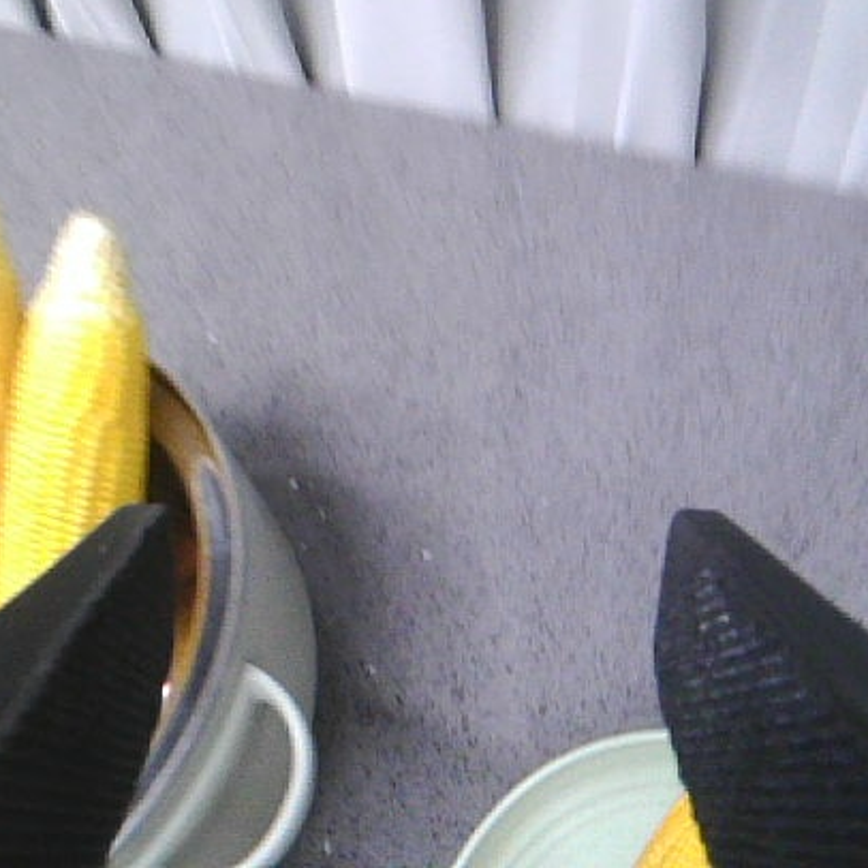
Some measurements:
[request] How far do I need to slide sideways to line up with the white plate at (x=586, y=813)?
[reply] 6.5 centimeters to the right.
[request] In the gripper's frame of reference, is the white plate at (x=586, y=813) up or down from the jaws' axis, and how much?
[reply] 24.8 centimeters down.
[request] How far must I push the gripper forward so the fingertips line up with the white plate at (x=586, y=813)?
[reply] ~20.8 centimeters.
